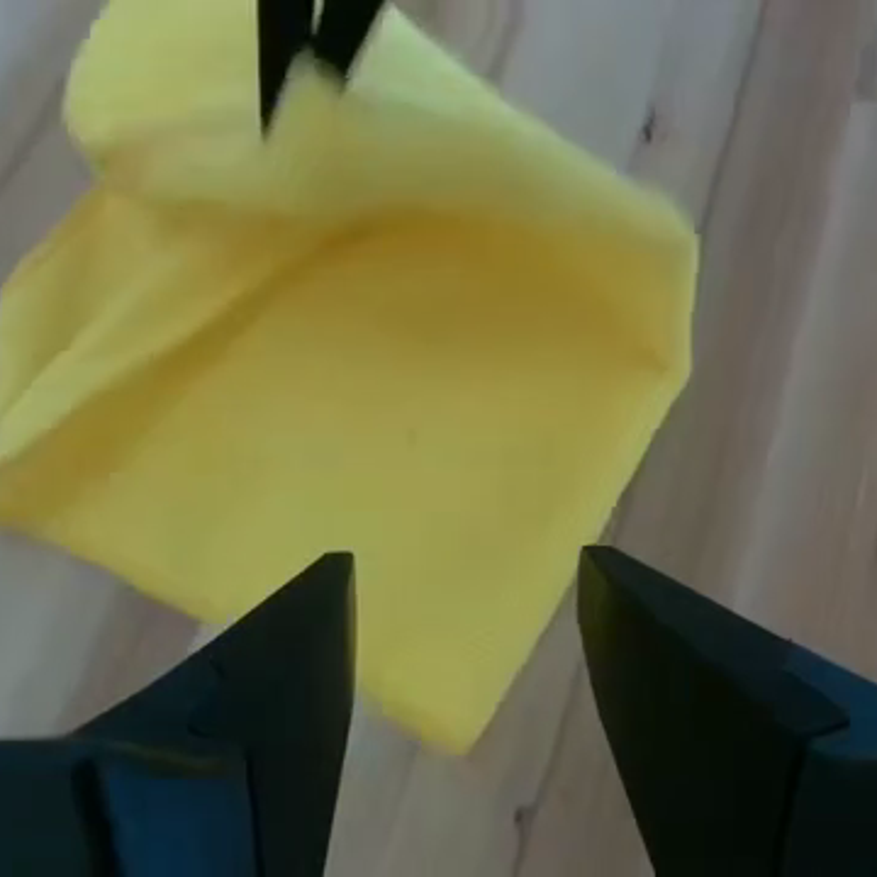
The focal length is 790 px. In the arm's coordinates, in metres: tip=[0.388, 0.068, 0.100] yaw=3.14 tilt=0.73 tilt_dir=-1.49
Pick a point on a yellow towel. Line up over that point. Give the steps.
Yellow towel: at (342, 344)
Where the gripper would land: (460, 667)
Error right in the image: about -0.032 m
Error up in the image: about 0.094 m
Image right, in the arm's axes = (cos(yaw), sin(yaw)) = (cos(3.14), sin(3.14)) = (-1.000, 0.002)
Image up, in the arm's axes = (-sin(yaw), cos(yaw)) = (-0.002, -1.000)
Move = error right * image right + error up * image up = -0.032 * (-1.000, 0.002) + 0.094 * (-0.002, -1.000) = (0.032, -0.094) m
Target = tip + move = (0.388, 0.068) + (0.032, -0.094) = (0.420, -0.026) m
Distance to move = sqrt(0.032^2 + (-0.094)^2) = 0.099 m
Already lined up (within 0.02 m)? 0.099 >= 0.02, so no
